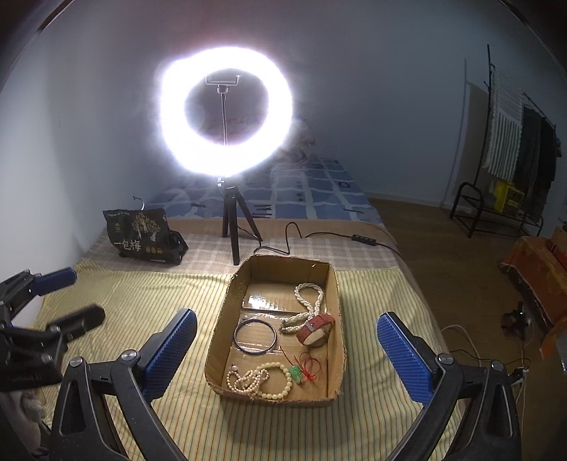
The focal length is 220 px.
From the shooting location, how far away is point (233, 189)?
1.550ft

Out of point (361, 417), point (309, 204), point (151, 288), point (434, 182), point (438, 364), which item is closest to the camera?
point (438, 364)

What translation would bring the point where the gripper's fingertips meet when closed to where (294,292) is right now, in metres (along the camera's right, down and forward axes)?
(0.017, 0.053, 0.294)

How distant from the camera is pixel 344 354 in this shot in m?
0.255

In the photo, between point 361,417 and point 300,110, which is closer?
point 361,417

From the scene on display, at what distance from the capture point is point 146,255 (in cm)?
47.7

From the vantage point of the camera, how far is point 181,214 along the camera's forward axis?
0.733 metres

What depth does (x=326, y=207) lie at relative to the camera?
0.807 meters

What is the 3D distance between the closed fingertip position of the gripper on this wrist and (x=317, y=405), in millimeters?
201

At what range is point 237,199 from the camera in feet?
1.623

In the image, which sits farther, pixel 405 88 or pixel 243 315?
pixel 405 88

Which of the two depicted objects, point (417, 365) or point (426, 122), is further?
point (426, 122)

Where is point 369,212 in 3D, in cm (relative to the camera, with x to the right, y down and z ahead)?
(32.1, -12.8, 78.6)

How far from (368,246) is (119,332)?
63.6 cm

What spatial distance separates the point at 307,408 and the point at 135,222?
528 mm

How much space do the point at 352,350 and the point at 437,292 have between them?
840 mm

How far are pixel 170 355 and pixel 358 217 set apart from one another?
29.68 inches

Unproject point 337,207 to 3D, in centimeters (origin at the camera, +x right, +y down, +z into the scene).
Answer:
(20.2, -15.1, 81.7)

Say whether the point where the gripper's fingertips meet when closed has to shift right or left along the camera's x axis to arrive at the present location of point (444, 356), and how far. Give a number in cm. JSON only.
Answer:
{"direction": "right", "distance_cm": 6.5}

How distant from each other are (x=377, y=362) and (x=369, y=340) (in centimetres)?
4.5

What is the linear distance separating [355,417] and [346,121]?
1.735m

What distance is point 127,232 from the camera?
0.461 meters

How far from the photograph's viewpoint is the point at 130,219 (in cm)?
44.0

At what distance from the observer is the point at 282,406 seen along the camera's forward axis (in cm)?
24.5

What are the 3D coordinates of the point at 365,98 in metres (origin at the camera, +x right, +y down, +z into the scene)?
(0.614, -1.127, 1.296)

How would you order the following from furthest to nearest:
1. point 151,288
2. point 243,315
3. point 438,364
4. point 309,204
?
1. point 309,204
2. point 151,288
3. point 243,315
4. point 438,364

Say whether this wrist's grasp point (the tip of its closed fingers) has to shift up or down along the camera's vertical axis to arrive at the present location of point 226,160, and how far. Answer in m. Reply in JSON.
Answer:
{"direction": "up", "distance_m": 0.216}
